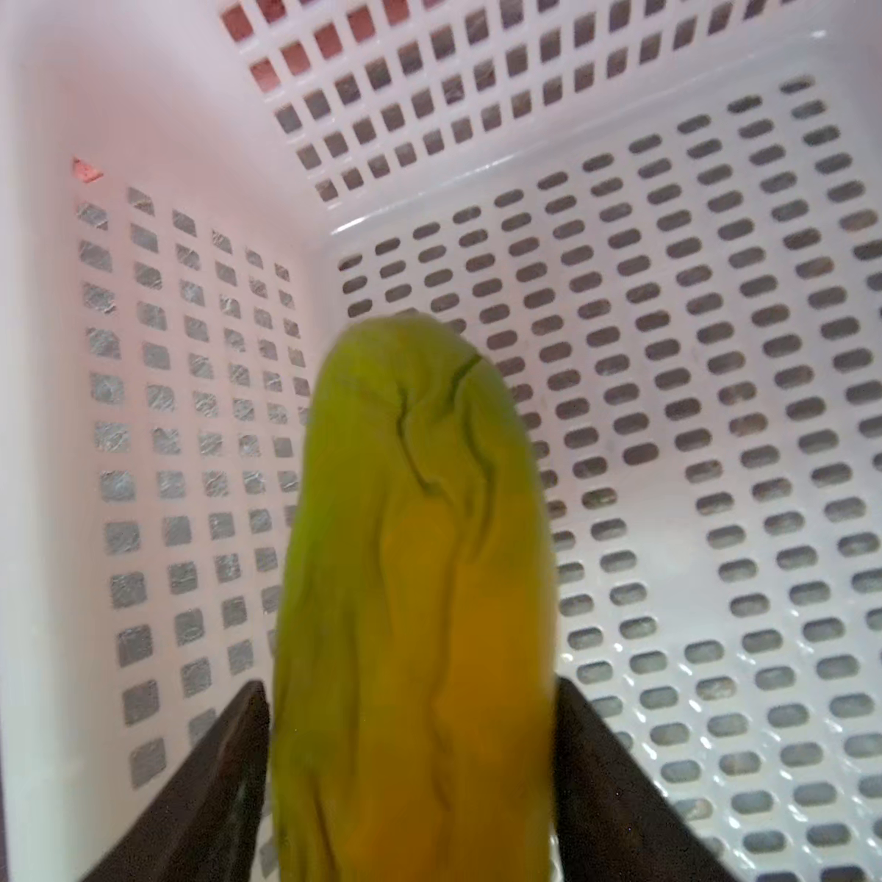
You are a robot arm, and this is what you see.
[request] how far do my fingers have to go to hit the white perforated basket at 45,381, each way
[1] 75 mm left, 51 mm up and 34 mm forward [2] 75 mm left, 51 mm down and 34 mm forward [3] 75 mm right, 51 mm up and 34 mm forward [4] 75 mm right, 51 mm down and 34 mm forward
[reply] [1] 75 mm left, 51 mm up and 34 mm forward
